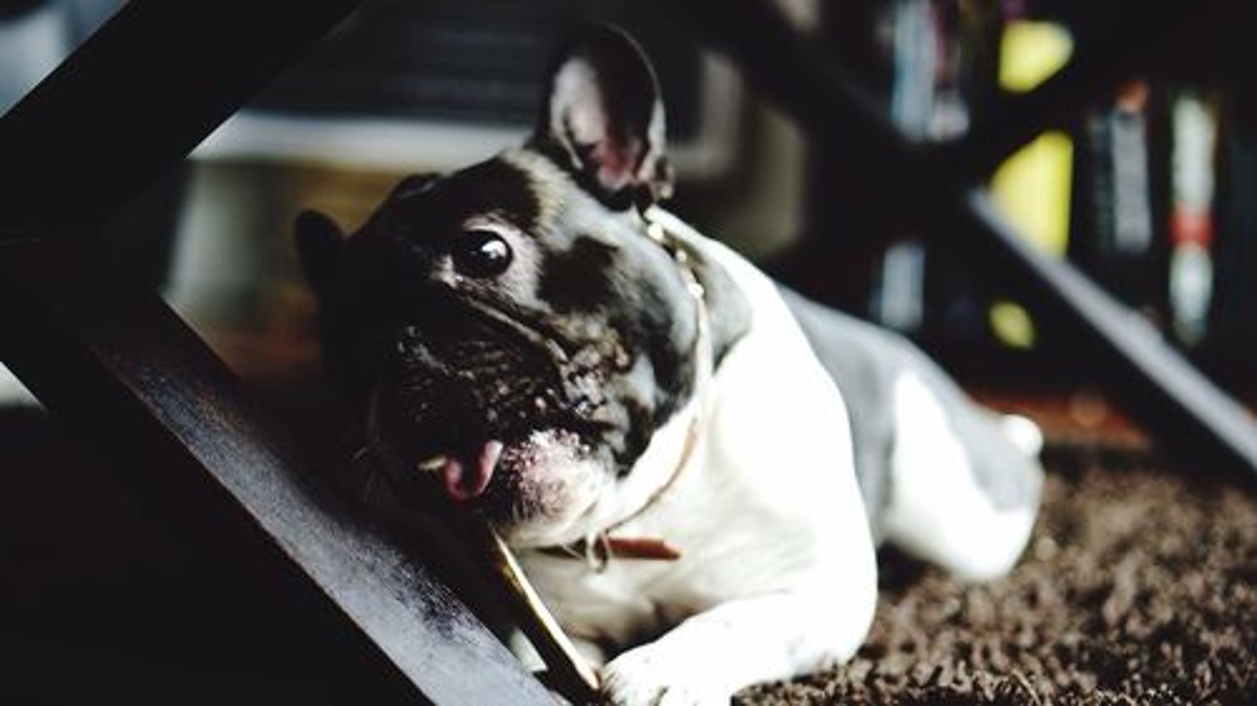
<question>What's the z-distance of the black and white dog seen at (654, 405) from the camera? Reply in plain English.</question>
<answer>1019 millimeters, roughly.</answer>
